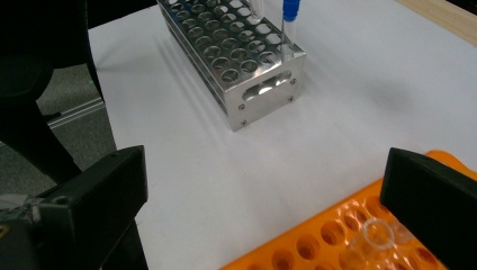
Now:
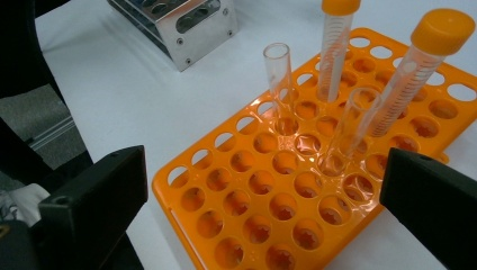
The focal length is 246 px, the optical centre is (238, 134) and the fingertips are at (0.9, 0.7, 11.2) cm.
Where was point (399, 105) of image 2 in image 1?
out of view
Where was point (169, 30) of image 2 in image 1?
[234, 98]
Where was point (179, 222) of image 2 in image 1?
out of view
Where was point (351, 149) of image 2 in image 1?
out of view
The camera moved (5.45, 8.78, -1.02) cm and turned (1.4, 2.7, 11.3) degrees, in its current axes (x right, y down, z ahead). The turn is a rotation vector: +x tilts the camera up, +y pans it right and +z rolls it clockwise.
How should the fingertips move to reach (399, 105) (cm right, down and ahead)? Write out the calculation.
Same point in image 1: out of view, so can't triangulate
Depth ≈ 14.5 cm
Right of the camera = (x - centre x) · depth / focal length = (399 - 238) · 14.5 / 246 = 9.5 cm
Down from the camera = (y - centre y) · depth / focal length = (105 - 134) · 14.5 / 246 = -1.7 cm
Offset = (right, down, depth) - fingertips = (9.5, -1.7, 14.5) - (0.9, 0.7, 11.2) = (8.6, -2.4, 3.3) cm
Between the fingers? no
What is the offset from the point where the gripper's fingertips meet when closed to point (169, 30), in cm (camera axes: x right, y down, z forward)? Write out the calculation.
Same point in image 1: (234, 98)
Lens distortion: small
Corrected for the turn = (234, 98) rotated by (-1.4, -2.7, -11.3) degrees = (216, 107)
Shift in y = 107 - 30 = 77 px
Pixels from centre = 107 - 134 = -27 px
Depth = (focal length · move down - pixels from centre · move ahead) / shift = (246 · 8.78 - (-27) · (-1.02)) / 77 = (2159.88 - 27.54) / 77 = 2132.34 / 77 = 27.7 cm
Right of the camera = (x - centre x) · depth / focal length = (169 - 238) · 27.7 / 246 = -7.8 cm
Down from the camera = (y - centre y) · depth / focal length = (30 - 134) · 27.7 / 246 = -11.7 cm
Offset = (right, down, depth) - fingertips = (-7.8, -11.7, 27.7) - (0.9, 0.7, 11.2) = (-8.7, -12.4, 16.5) cm
Between the fingers? no
